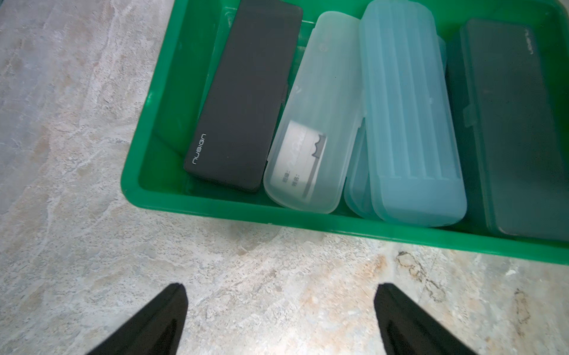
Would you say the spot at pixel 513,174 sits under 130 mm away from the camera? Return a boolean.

False

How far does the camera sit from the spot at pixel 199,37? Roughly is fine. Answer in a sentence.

Relative to the camera, the spot at pixel 199,37 sits at a depth of 194 mm.

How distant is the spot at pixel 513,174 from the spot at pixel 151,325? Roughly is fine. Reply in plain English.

Straight-line distance, the spot at pixel 151,325 to the spot at pixel 513,174: 251 mm.

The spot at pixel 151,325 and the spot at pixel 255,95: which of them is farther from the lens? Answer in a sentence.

From the camera's viewpoint, the farther of the spot at pixel 151,325 and the spot at pixel 255,95 is the spot at pixel 255,95.

